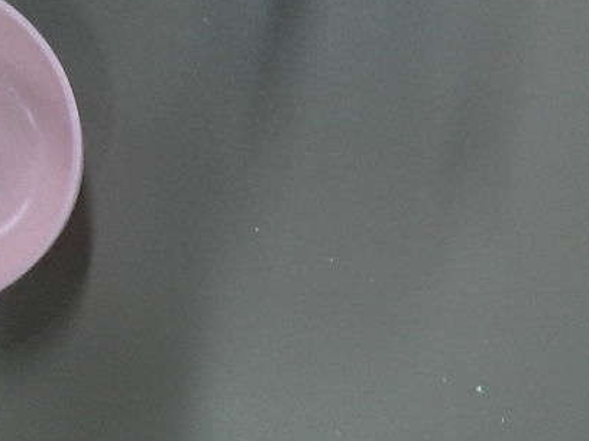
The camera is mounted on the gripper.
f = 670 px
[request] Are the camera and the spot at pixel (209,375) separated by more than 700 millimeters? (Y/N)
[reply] N.
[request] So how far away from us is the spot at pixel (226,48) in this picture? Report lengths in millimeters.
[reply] Depth: 330 millimeters.
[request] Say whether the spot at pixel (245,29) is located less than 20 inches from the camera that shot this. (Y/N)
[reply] Y.
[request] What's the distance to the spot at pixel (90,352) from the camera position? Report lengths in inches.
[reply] 12.7 inches or so.
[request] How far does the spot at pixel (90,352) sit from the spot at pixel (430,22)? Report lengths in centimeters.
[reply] roughly 23.1 centimeters
